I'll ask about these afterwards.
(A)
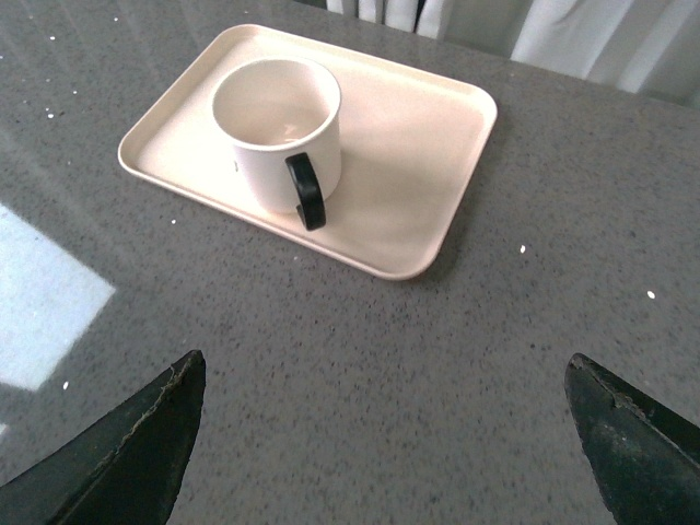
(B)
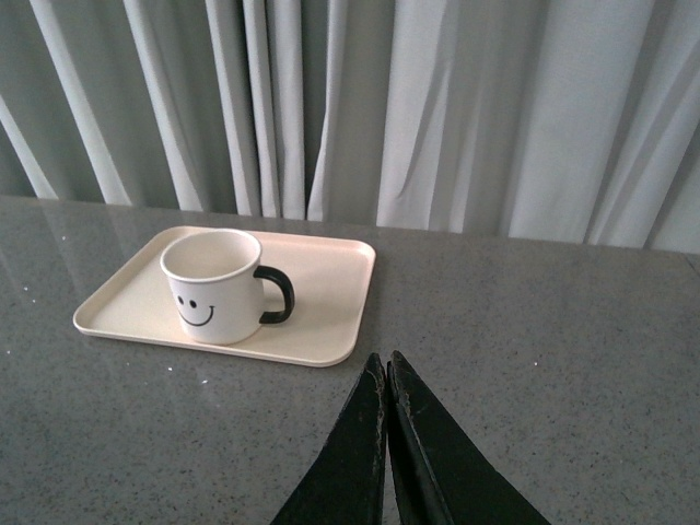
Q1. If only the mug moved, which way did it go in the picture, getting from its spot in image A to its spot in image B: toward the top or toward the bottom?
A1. toward the bottom

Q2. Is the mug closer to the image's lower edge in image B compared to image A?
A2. yes

